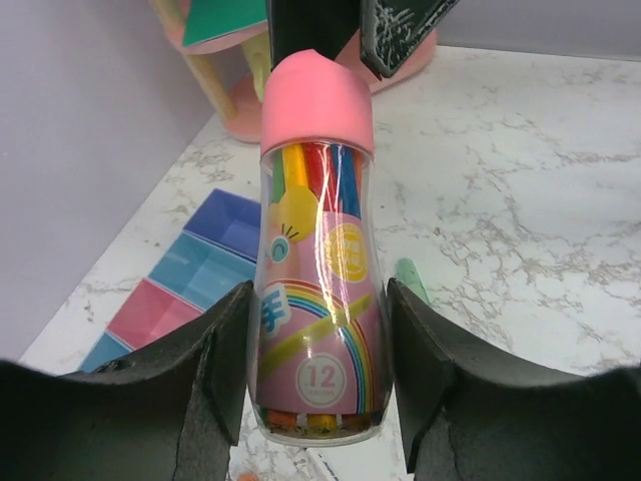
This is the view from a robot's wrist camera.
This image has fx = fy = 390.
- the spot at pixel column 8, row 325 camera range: 537 mm.
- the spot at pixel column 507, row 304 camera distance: 428 mm.
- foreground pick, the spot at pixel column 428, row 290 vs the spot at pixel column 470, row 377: The spot at pixel column 470, row 377.
